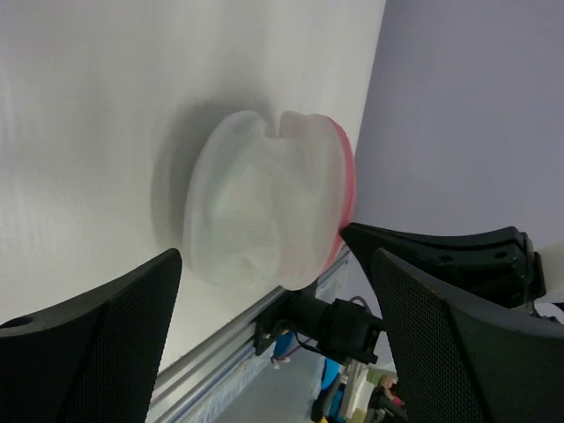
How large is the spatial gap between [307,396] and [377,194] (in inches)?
20.30

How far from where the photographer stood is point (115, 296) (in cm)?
9.2

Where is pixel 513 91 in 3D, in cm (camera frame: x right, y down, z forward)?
(41.2, -21.9, 61.2)

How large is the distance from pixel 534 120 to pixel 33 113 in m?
0.724

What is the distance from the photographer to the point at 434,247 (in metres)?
0.255

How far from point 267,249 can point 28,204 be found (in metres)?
0.159

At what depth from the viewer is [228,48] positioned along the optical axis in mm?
293

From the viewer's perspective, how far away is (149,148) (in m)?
0.249

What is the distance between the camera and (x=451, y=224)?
71.1cm

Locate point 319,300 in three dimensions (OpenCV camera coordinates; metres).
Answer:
(0.058, 0.140, 0.553)

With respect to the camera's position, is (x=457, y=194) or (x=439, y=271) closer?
(x=439, y=271)

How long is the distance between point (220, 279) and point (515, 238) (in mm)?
222

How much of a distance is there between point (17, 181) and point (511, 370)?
22.1 centimetres

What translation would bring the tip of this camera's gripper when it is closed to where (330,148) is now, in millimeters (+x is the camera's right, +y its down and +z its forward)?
(39, -68, 114)

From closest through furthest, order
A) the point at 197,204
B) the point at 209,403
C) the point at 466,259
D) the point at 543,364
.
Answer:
the point at 543,364 < the point at 466,259 < the point at 197,204 < the point at 209,403

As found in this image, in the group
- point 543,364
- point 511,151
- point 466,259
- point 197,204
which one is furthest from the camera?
point 511,151

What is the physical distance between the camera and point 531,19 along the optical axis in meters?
0.580

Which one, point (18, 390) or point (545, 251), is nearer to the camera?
point (18, 390)

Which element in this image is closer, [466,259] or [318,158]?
[466,259]

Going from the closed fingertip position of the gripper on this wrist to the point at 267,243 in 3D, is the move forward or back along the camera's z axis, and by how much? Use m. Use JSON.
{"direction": "forward", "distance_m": 0.125}

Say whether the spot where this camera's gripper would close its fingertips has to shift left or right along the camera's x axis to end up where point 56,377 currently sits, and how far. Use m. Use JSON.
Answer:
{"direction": "left", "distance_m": 0.040}

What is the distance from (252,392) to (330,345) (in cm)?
15.3

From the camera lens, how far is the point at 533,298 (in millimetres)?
217

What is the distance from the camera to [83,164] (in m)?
0.209

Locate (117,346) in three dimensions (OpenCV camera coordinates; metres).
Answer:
(-0.043, 0.035, 0.090)

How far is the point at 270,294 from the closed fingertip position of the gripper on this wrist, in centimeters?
36.9

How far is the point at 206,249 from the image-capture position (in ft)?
0.892
